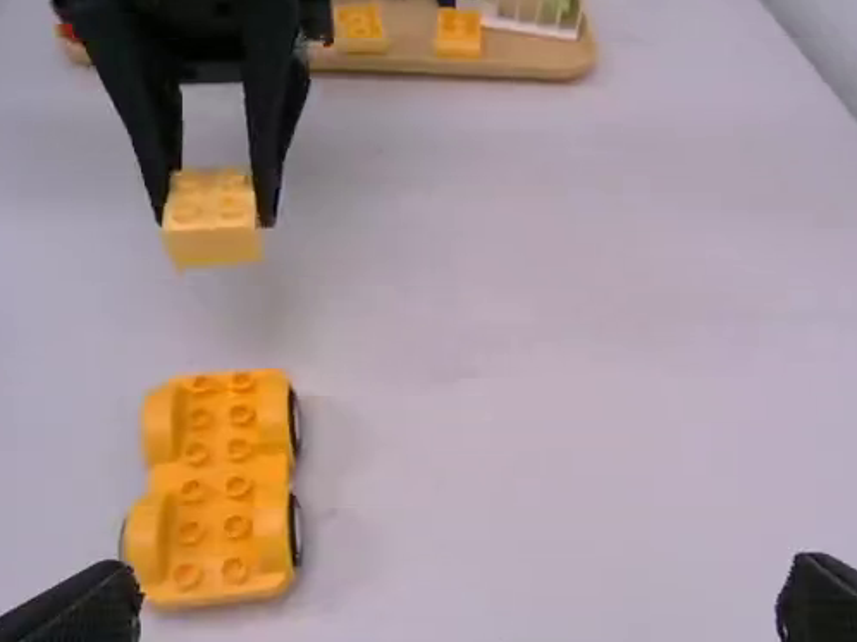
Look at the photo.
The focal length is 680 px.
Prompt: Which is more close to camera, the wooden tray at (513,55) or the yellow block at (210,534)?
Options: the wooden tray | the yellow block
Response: the yellow block

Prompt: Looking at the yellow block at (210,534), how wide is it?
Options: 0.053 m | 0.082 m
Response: 0.053 m

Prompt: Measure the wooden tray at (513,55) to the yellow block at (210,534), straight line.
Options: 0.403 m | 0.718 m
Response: 0.403 m

